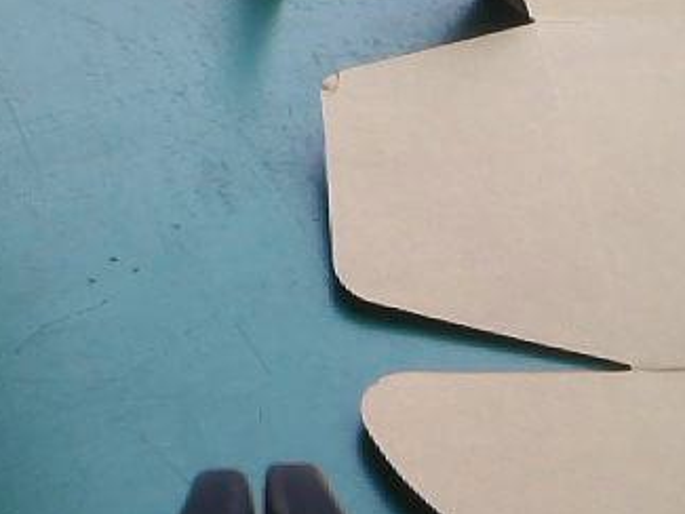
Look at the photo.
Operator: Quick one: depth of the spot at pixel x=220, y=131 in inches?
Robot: 18.3
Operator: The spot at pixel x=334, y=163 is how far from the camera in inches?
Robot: 17.8
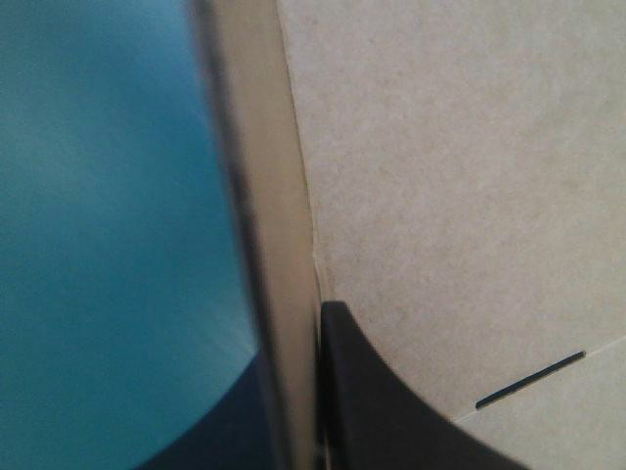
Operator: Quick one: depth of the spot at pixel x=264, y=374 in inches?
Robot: 3.3
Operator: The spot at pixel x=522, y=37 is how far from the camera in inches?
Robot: 8.9
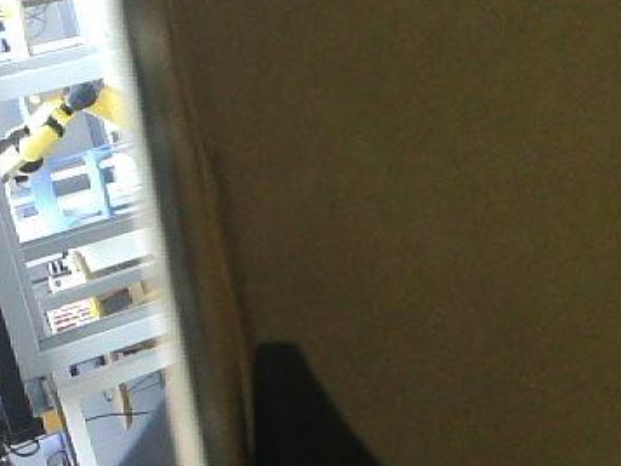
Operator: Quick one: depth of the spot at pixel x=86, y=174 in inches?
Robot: 161.8
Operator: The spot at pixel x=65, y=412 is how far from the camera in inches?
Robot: 130.5
